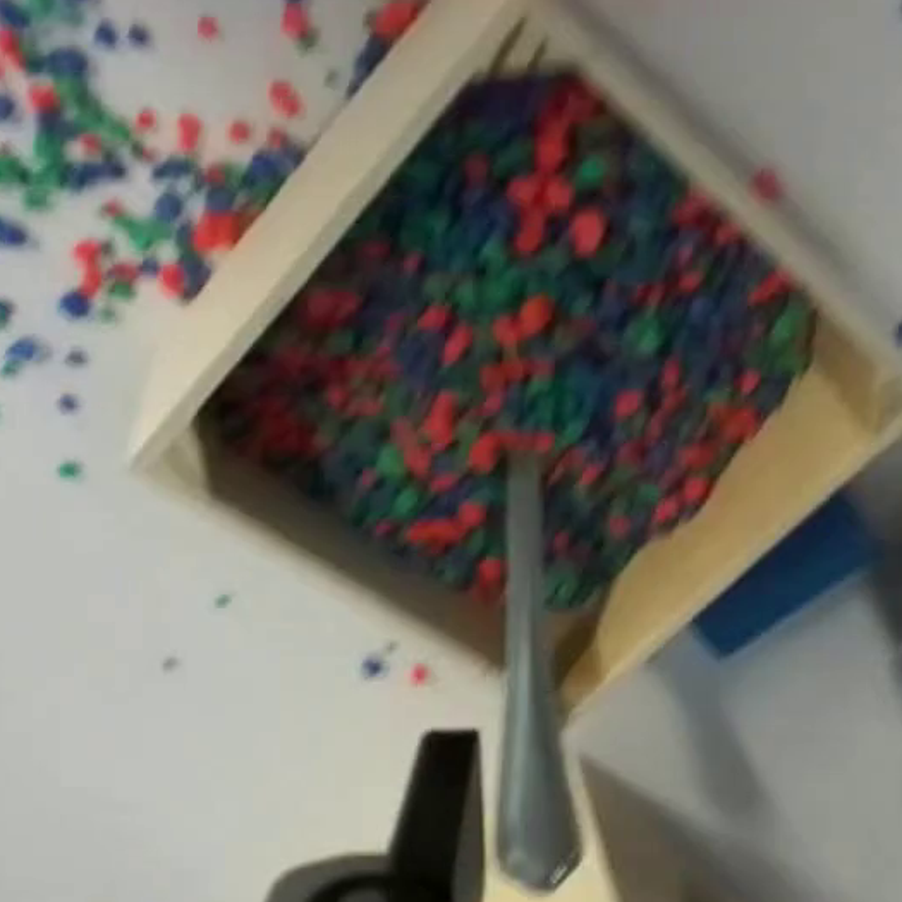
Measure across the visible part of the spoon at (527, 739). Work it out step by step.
True size ~ 9.8 cm
Endpoints: (505, 527), (543, 893)
Apparent size = sqrt((543 - 505)**2 + (893 - 527)**2) = 368 px
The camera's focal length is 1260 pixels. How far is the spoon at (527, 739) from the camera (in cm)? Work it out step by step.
Distance from the camera = focal length * true size / apparent size = 1260 * 9.8 / 368 = 33.6 cm
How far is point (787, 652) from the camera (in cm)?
42.1
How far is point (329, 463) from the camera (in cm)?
30.5
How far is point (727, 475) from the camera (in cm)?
33.6
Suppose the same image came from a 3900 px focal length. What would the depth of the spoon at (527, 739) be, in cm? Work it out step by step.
Distance from the camera = focal length * true size / apparent size = 3900 * 9.8 / 368 = 103.9 cm
